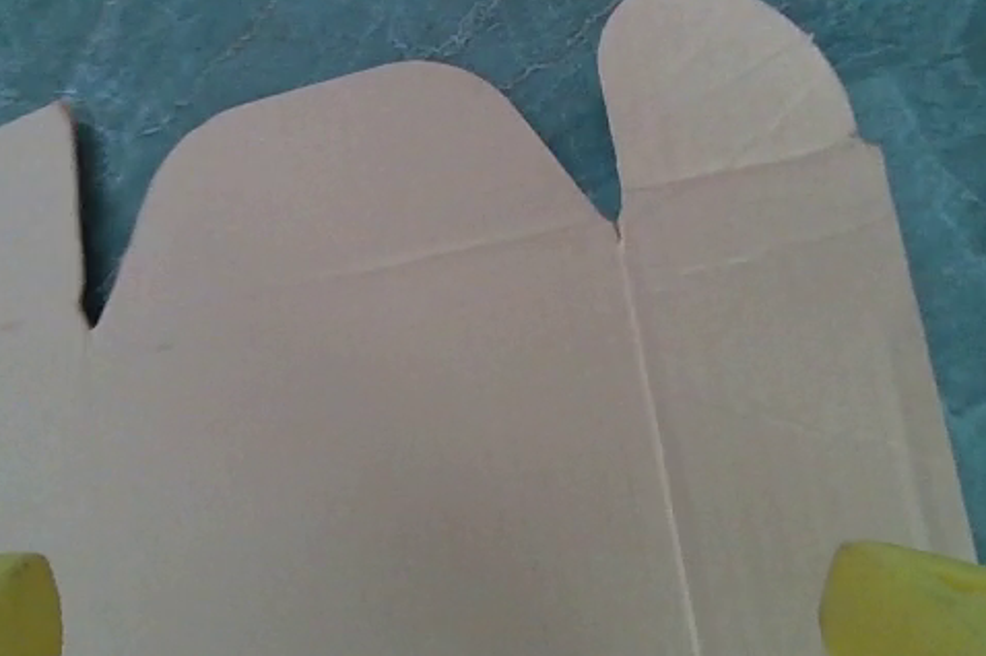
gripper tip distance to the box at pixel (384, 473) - 52 millimeters
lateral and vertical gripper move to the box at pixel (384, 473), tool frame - left: 9 millimeters / down: 22 millimeters
